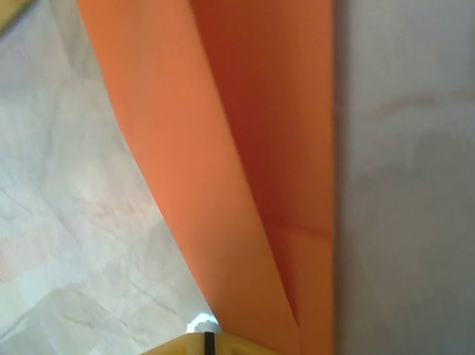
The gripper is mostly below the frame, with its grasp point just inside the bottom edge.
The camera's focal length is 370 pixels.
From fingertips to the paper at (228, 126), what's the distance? approx. 6cm
